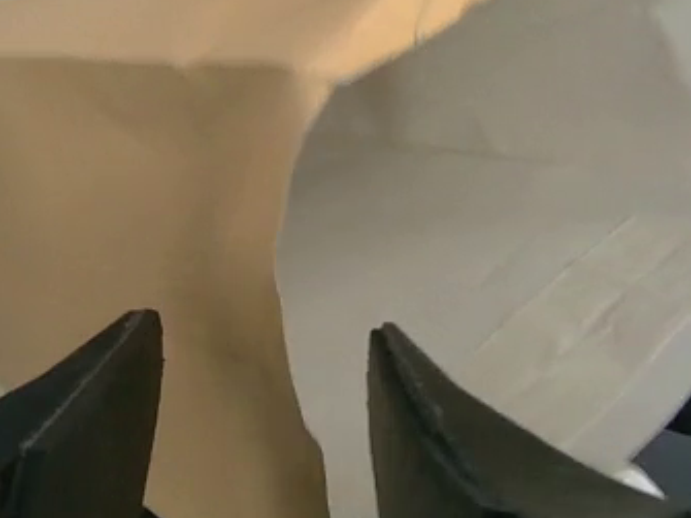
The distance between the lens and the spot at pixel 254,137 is 5 inches.
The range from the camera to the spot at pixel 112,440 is 4 inches.
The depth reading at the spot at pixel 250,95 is 4 inches.
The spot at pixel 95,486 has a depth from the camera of 4 inches.
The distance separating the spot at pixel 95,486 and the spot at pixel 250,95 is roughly 2 inches.
